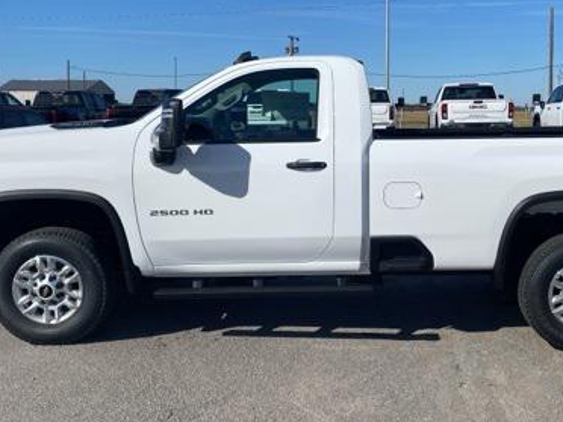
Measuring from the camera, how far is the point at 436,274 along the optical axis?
5.48 meters

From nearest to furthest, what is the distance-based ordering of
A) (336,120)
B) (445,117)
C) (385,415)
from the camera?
(385,415) < (336,120) < (445,117)

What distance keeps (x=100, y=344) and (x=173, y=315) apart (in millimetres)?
835

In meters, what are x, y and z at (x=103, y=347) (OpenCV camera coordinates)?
(-1.25, 0.96, 5.67)

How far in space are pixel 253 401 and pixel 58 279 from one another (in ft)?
6.05

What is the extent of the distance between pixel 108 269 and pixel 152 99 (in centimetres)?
1855

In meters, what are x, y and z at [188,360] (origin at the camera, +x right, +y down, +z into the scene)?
(-0.62, 1.01, 5.34)

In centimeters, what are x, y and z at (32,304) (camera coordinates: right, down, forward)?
(-174, 66, 565)

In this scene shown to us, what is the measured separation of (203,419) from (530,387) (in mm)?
1971

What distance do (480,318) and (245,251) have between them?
2.03 meters

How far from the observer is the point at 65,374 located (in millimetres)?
5151

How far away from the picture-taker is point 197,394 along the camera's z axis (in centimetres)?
476

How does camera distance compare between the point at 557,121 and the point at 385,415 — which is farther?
the point at 557,121

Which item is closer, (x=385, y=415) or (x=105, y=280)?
(x=385, y=415)

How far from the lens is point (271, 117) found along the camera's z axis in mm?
5420

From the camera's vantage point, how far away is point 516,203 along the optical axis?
5.19 metres

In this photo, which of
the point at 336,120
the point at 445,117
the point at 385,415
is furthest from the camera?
the point at 445,117

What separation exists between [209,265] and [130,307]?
1.50m

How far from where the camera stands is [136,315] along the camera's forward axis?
649 centimetres

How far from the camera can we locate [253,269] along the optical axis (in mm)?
5477

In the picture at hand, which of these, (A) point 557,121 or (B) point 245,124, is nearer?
(B) point 245,124

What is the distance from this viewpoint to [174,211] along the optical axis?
5.39m

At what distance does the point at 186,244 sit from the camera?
5.44 metres
